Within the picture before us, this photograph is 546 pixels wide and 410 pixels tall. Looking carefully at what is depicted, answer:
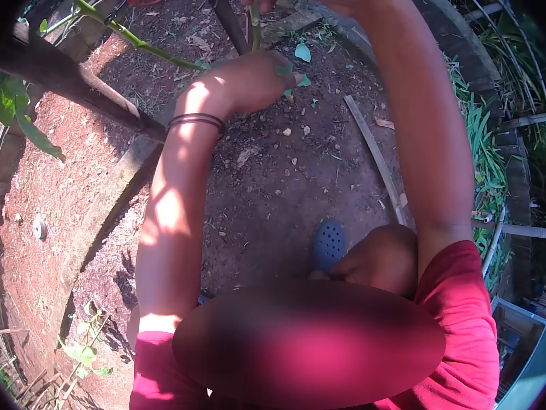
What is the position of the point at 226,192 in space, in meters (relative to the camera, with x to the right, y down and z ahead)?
(-0.141, -0.040, 0.628)

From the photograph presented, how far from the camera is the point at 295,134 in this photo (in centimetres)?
62.8

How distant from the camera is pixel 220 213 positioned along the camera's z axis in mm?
634

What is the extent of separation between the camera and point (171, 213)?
168 mm

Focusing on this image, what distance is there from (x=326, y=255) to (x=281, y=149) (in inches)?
14.35

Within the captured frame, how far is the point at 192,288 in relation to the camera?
0.229 meters

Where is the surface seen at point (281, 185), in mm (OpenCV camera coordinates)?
(26, -62, 656)

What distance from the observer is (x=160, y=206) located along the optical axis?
0.545 ft

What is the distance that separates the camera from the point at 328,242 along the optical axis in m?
0.651

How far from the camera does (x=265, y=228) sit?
26.07 inches

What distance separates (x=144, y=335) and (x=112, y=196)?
0.496 m

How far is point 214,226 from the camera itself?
0.630 m

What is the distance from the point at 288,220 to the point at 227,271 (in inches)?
10.34

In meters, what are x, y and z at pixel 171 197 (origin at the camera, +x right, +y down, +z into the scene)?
(-0.087, -0.007, 0.165)

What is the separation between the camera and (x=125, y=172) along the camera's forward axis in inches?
19.24
